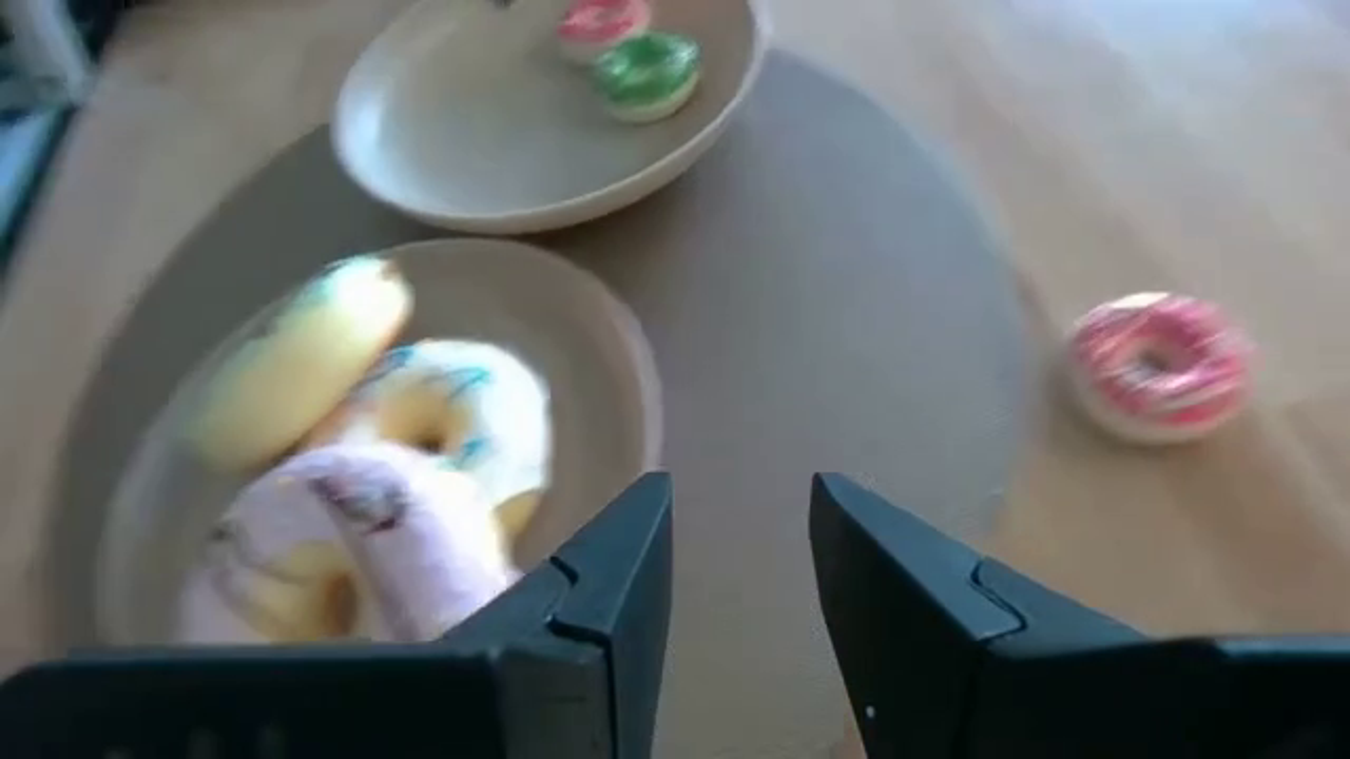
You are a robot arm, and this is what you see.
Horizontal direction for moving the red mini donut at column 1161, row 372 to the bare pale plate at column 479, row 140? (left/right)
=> left
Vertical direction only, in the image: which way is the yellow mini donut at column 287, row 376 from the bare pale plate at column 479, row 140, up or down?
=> down
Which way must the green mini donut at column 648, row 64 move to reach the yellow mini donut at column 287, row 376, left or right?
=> left
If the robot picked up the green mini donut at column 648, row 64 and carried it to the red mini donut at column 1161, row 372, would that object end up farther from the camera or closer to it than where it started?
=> closer
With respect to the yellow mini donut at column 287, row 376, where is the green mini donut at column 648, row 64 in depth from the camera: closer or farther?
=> farther
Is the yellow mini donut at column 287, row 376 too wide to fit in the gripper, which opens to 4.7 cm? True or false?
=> false
